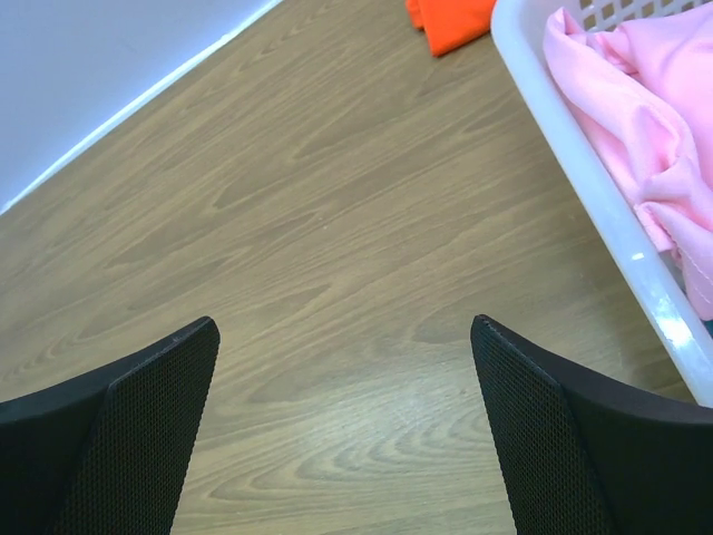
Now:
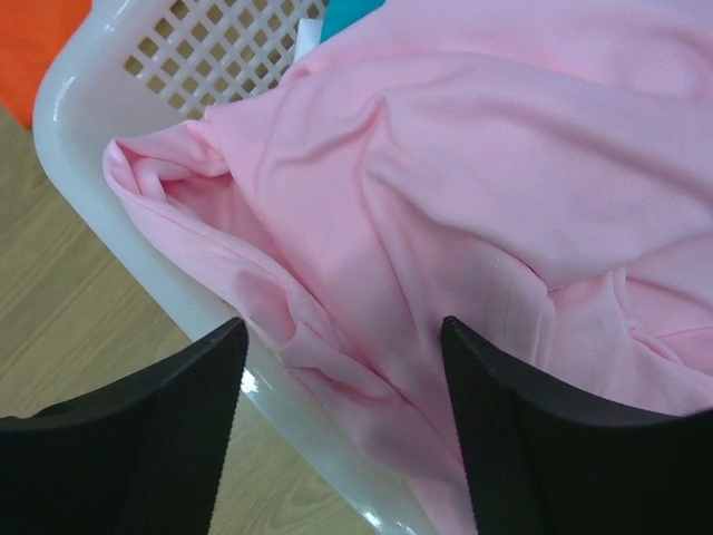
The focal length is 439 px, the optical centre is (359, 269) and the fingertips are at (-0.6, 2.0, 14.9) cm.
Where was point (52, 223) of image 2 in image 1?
[417, 125]
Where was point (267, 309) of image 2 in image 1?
[649, 144]
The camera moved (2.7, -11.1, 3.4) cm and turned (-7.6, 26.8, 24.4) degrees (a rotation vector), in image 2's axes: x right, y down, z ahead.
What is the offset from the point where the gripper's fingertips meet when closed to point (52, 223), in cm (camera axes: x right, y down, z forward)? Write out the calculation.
In image 1: (417, 125)
Lens distortion: small
Without the rotation = (417, 125) rotated by (7.6, -26.8, -24.4) degrees = (118, 77)
Parallax in y = 77 - 223 = -146 px
Pixels from centre = 77 - 269 = -192 px
Depth = (focal length * move down - pixels from centre * move ahead) / parallax = (439 * (-11.1) - (-192) * 3.4) / (-146) = (-4872.9 - (-652.8)) / (-146) = -4220.1 / (-146) = 28.9 cm
Right of the camera ~ -20.5 cm
Down from the camera ~ -3.1 cm
From the fingertips = (right, down, depth) - fingertips = (-20.5, -3.1, 28.9) - (-0.6, 2.0, 14.9) = (-19.9, -5.1, 14.0) cm
Is that point where the fingertips would close? no
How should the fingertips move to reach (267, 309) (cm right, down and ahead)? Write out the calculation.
In image 1: (649, 144)
Lens distortion: small
Without the rotation = (649, 144) rotated by (7.6, -26.8, -24.4) degrees = (345, 41)
Parallax in y = 41 - 309 = -268 px
Pixels from centre = 41 - 269 = -228 px
Depth = (focal length * move down - pixels from centre * move ahead) / parallax = (439 * (-11.1) - (-228) * 3.4) / (-268) = (-4872.9 - (-775.2)) / (-268) = -4097.7 / (-268) = 15.3 cm
Right of the camera = (x - centre x) * depth / focal length = (267 - 359) * 15.3 / 439 = -3.2 cm
Down from the camera = (y - centre y) * depth / focal length = (309 - 269) * 15.3 / 439 = 1.4 cm
From the fingertips = (right, down, depth) - fingertips = (-3.2, 1.4, 15.3) - (-0.6, 2.0, 14.9) = (-2.6, -0.6, 0.4) cm
Is that point where the fingertips would close? maybe
